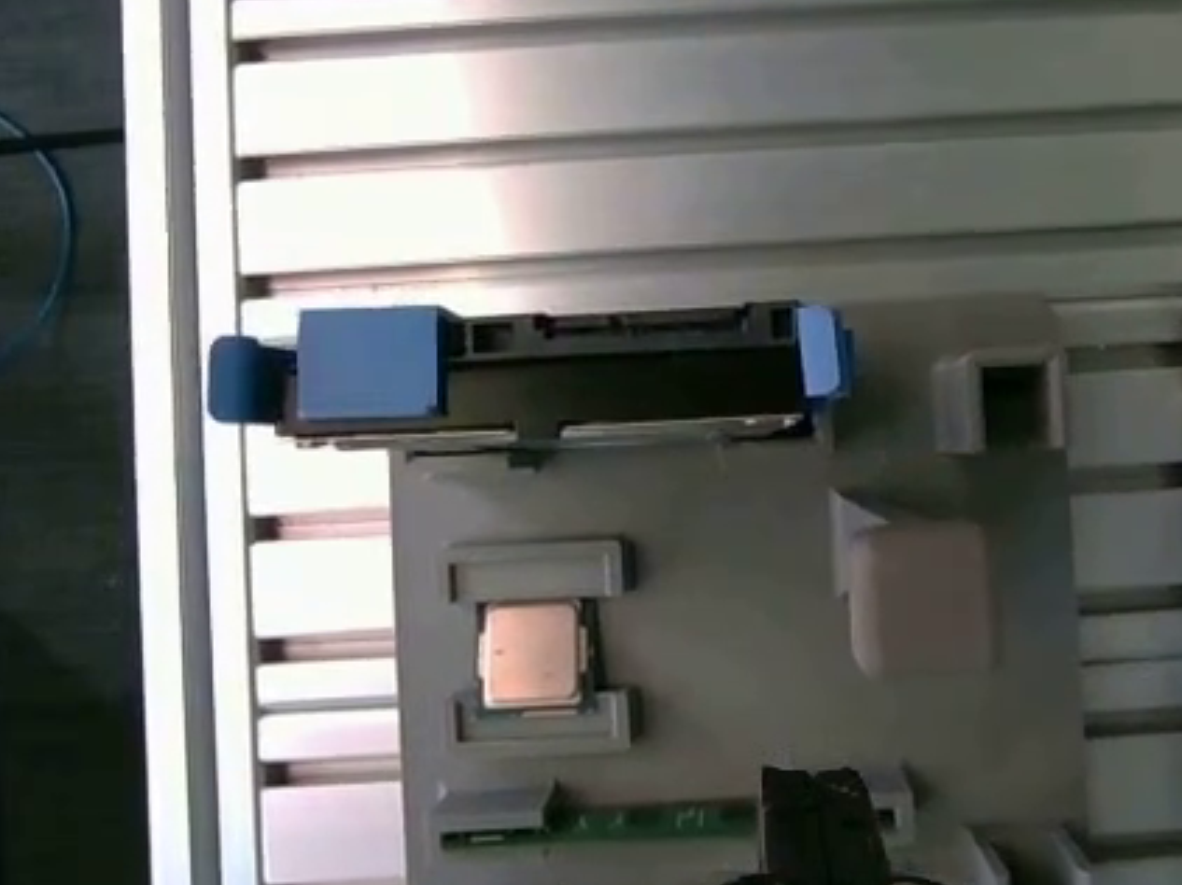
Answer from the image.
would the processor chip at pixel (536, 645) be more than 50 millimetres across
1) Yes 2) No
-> 2
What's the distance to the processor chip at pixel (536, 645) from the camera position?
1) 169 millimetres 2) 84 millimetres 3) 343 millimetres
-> 3
